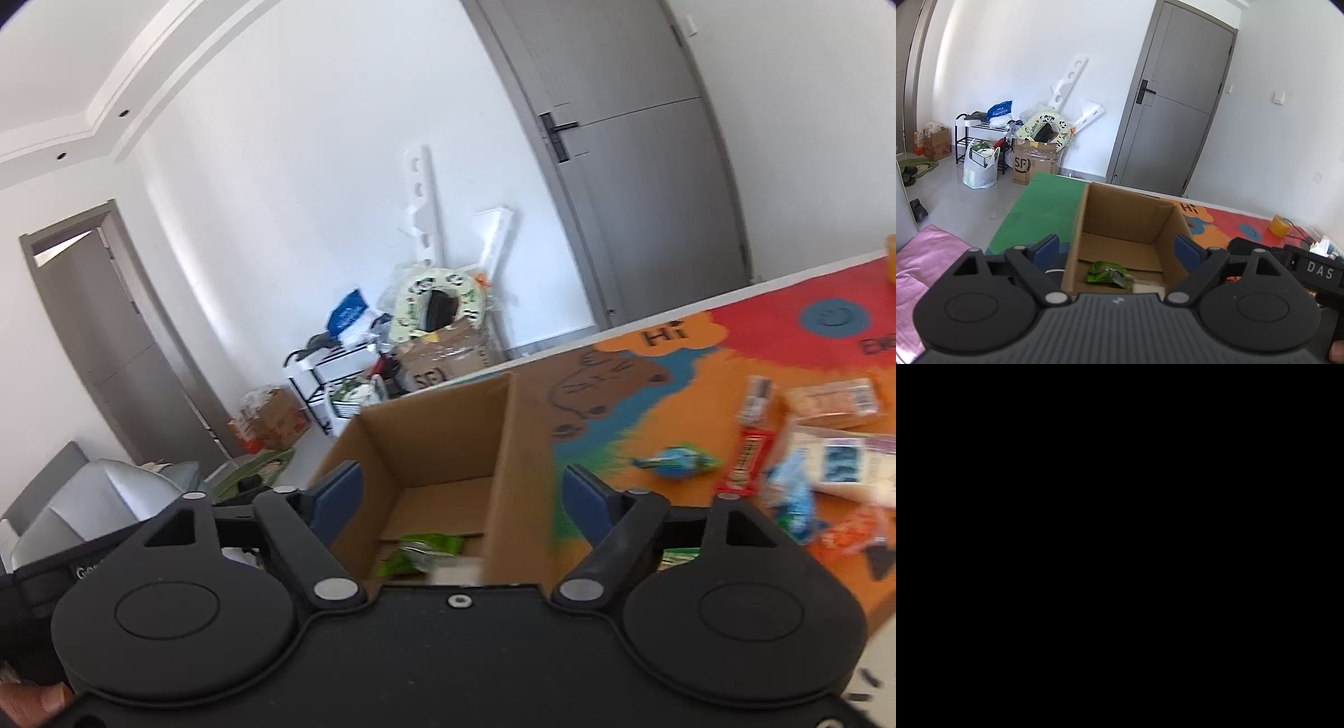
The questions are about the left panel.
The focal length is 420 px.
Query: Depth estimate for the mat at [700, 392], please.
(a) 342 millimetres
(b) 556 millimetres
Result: a
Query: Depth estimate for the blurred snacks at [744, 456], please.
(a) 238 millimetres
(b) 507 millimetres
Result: a
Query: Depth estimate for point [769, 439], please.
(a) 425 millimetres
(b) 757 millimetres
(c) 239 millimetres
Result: c
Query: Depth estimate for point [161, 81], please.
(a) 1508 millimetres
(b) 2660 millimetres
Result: a
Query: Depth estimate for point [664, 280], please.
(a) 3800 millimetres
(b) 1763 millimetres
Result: b
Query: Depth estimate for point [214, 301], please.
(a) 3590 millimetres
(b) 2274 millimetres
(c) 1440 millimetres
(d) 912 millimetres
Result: b
